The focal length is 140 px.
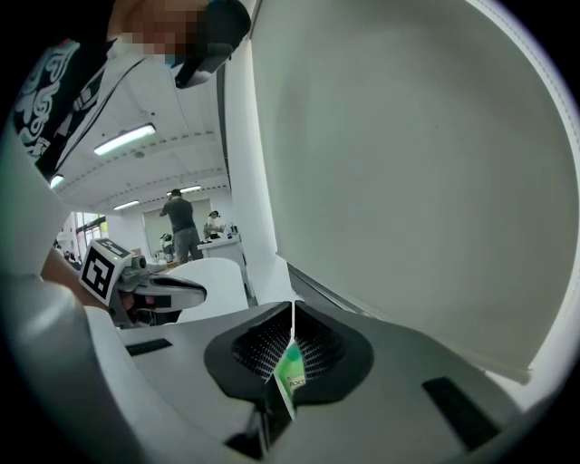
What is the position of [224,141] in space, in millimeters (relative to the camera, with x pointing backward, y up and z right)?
(-2760, 2162, -1592)

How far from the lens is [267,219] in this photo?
0.72 metres

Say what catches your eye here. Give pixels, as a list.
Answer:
- bottle (291,372)

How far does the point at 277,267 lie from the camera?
76.8cm

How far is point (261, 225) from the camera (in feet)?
2.34

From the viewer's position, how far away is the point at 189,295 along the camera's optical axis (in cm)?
16.0

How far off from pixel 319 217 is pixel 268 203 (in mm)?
423

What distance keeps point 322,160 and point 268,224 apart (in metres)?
0.49

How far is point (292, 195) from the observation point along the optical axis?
0.46 m

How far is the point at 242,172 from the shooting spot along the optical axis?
659mm

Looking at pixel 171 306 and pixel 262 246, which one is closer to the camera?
pixel 171 306

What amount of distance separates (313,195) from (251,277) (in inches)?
23.90

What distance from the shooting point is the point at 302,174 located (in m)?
0.38

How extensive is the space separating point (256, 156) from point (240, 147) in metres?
0.10

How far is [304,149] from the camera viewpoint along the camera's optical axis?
1.123 ft

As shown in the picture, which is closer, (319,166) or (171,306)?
(171,306)

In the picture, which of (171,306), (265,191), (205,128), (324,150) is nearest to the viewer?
(171,306)

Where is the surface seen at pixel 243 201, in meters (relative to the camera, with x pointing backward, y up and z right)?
(-0.683, 0.156, -0.246)
